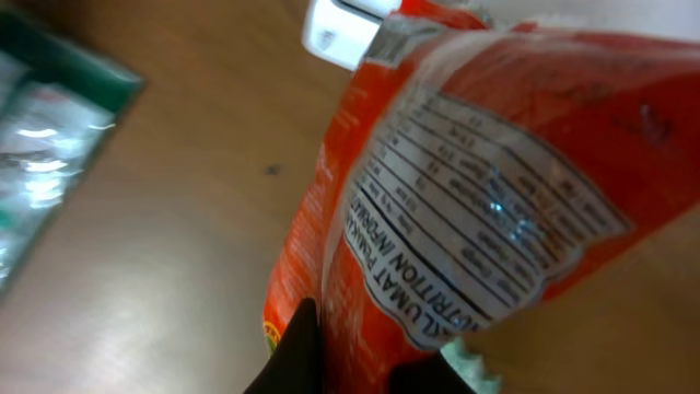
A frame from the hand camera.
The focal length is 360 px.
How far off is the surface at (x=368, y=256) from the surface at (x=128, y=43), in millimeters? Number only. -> 390
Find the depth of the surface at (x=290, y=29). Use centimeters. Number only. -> 36.7
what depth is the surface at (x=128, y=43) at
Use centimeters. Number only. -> 34.6
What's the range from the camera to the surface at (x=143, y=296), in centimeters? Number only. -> 34.1
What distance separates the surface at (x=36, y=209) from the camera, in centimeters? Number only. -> 31.8
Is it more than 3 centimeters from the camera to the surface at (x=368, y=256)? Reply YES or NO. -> YES
